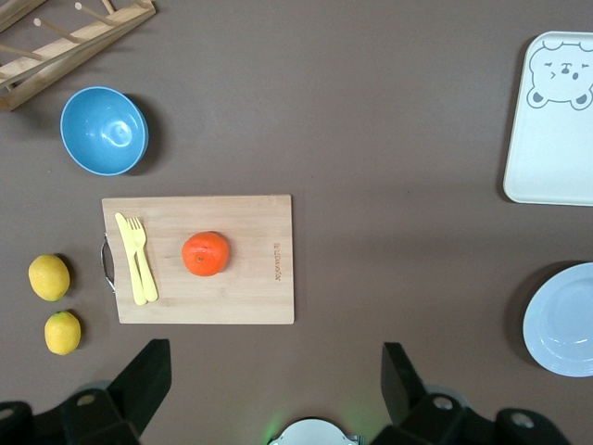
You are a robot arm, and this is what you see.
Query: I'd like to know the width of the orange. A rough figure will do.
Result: 0.07 m
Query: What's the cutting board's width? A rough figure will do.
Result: 0.32 m
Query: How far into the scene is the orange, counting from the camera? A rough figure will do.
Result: 0.58 m
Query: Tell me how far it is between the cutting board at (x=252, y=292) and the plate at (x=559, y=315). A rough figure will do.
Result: 0.56 m
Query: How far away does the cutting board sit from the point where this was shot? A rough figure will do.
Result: 0.65 m
